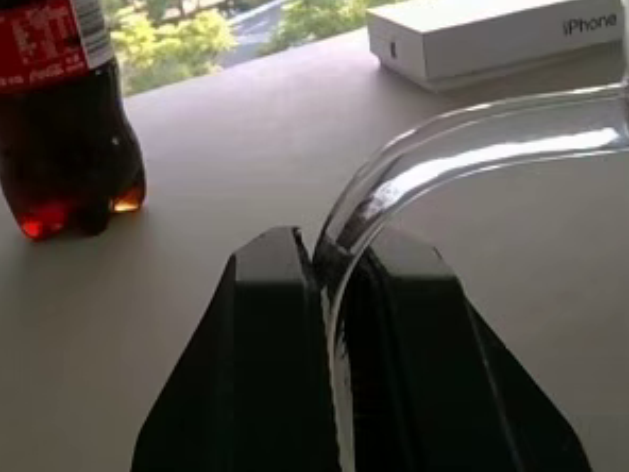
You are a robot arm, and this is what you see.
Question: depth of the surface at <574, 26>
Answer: 45.2 centimetres

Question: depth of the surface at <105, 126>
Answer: 33.6 centimetres

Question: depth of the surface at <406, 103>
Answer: 42.5 centimetres

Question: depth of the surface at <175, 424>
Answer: 6.9 centimetres

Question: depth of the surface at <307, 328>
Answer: 7.4 centimetres

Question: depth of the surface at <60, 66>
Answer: 31.4 centimetres

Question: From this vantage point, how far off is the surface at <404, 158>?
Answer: 8.9 centimetres

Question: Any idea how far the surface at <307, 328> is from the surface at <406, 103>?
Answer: 36.2 centimetres

